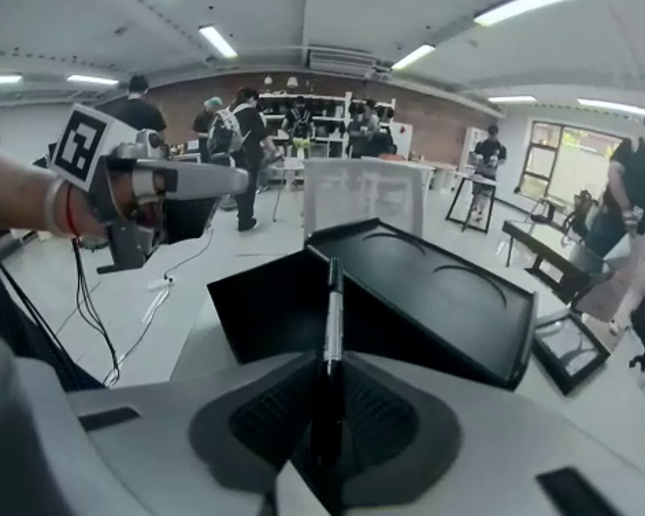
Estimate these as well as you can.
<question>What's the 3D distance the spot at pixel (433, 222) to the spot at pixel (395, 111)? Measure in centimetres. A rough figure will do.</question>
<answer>about 298 cm</answer>
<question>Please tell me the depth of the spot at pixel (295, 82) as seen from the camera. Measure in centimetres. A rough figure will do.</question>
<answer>about 334 cm</answer>
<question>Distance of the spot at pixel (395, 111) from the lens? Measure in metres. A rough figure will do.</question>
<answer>about 3.84 m</answer>
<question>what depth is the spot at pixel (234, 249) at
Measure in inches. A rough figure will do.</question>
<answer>about 76 in</answer>
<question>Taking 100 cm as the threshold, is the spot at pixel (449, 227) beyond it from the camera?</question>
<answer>yes</answer>
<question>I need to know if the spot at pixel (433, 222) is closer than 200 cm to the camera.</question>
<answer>no</answer>
